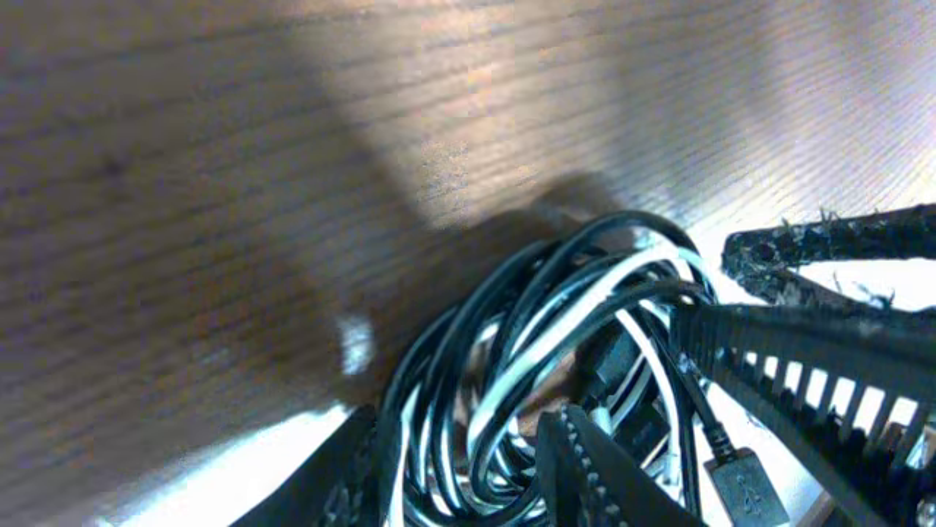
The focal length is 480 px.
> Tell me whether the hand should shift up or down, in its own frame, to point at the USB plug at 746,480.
down
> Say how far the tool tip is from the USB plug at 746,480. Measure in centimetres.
8.3 cm
